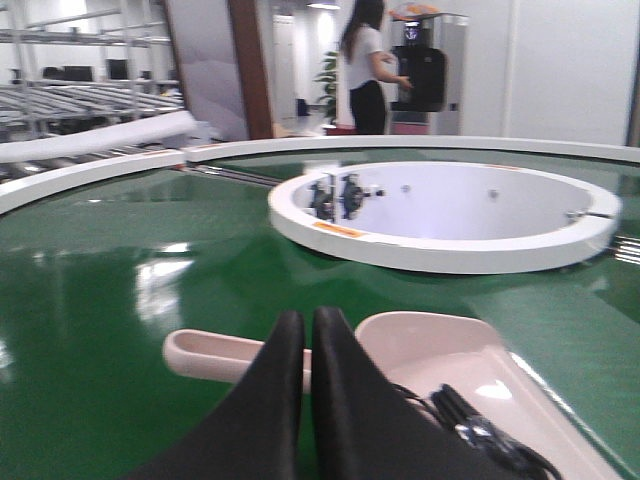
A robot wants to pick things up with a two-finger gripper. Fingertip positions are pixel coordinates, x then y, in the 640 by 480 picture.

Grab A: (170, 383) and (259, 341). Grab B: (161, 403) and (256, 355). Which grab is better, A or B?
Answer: B

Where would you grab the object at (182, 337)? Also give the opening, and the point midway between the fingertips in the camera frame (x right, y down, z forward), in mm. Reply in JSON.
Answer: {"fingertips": [[152, 417], [264, 348]], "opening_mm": 90, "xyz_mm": [-57, 103, 315]}

